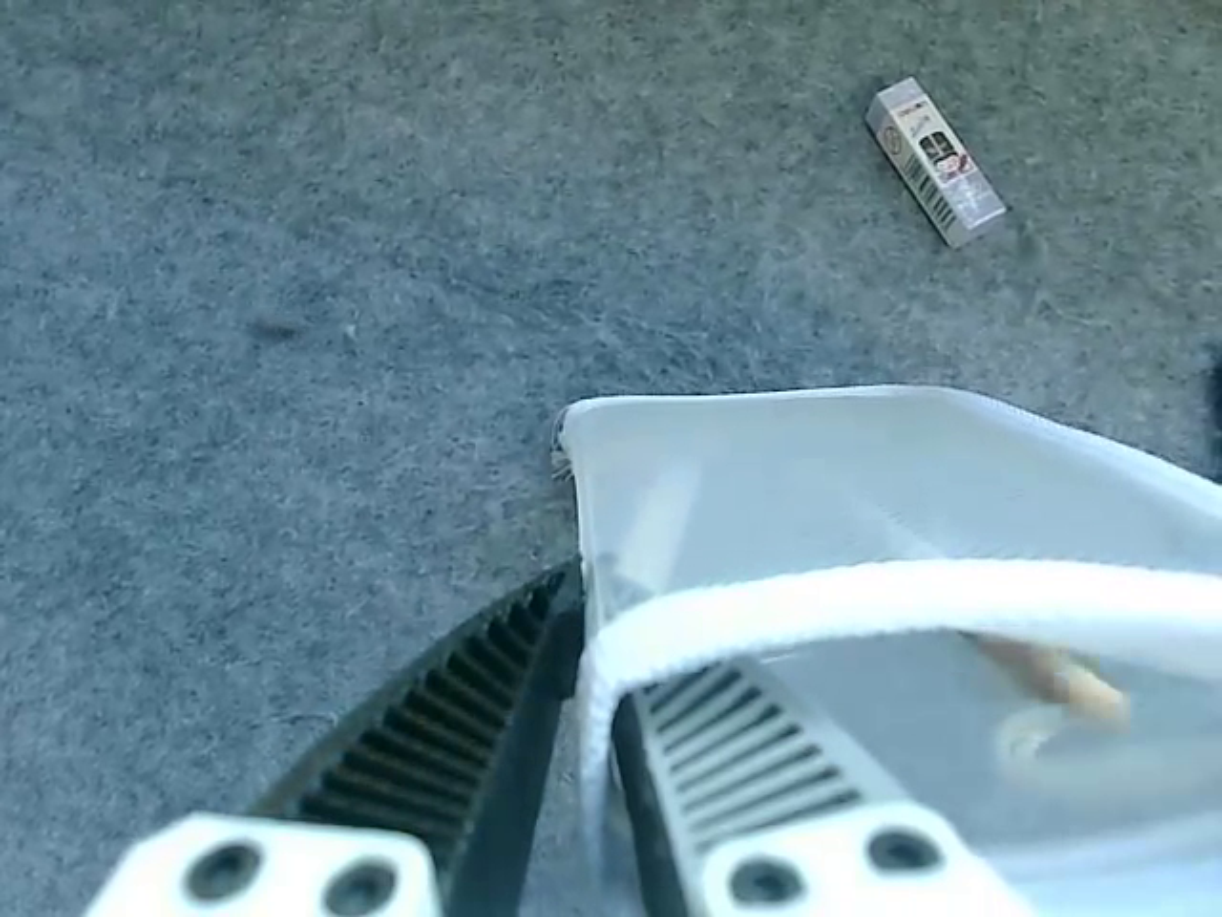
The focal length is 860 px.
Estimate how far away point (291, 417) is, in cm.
29.2
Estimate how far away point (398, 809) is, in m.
0.089
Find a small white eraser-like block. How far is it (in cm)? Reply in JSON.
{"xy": [936, 161], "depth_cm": 29.1}
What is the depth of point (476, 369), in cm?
29.4
